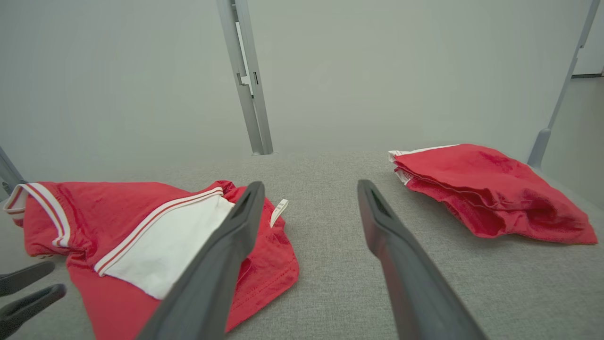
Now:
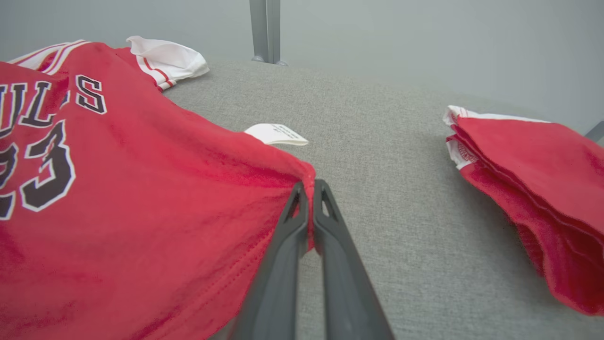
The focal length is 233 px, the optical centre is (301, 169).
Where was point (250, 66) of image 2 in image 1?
[258, 158]
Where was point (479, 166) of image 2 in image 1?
[415, 180]
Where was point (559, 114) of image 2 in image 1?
[503, 137]
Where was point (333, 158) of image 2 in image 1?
[327, 199]
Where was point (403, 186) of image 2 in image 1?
hidden
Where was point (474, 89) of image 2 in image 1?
[427, 137]
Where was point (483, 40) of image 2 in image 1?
[418, 103]
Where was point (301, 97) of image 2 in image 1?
[298, 168]
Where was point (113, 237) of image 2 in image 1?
hidden
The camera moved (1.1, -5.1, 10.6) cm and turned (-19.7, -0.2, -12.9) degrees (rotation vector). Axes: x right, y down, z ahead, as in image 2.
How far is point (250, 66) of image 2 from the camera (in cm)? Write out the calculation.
In image 1: (258, 158)
Lens distortion: small
With the camera's turn undone = (258, 158) rotated by (19.7, 0.2, 12.9) degrees = (269, 63)
Disparity in x = 269 − 250 = 19 px
Pixels from centre = 269 − 301 = -32 px
Depth = (focal length × move right − pixels from centre × move ahead) ÷ disparity = (233 × 1.1 − (-32) × 10.6) ÷ 19 = (256.3 − (-339.2)) ÷ 19 = 595.5 ÷ 19 = 31.3 cm
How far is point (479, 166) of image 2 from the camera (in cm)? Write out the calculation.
In image 1: (415, 180)
Lens distortion: small
With the camera's turn undone = (415, 180) rotated by (19.7, 0.2, 12.9) degrees = (423, 125)
Disparity in x = 423 − 479 = -56 px
Pixels from centre = 423 − 301 = 122 px
Depth = (focal length × move right − pixels from centre × move ahead) ÷ disparity = (233 × 1.1 − 122 × 10.6) ÷ (-56) = (256.3 − 1293.2) ÷ (-56) = -1036.9 ÷ (-56) = 18.5 cm
